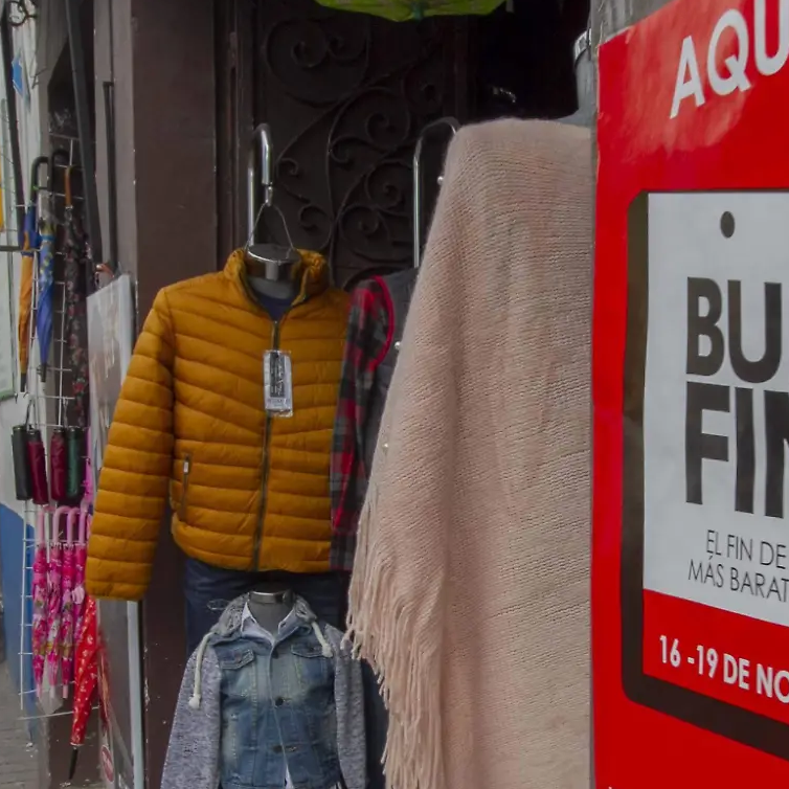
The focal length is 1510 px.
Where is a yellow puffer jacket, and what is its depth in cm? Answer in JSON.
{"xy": [222, 433], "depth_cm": 275.5}
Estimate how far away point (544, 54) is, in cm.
335.9
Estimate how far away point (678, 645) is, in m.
1.52
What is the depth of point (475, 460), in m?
1.83
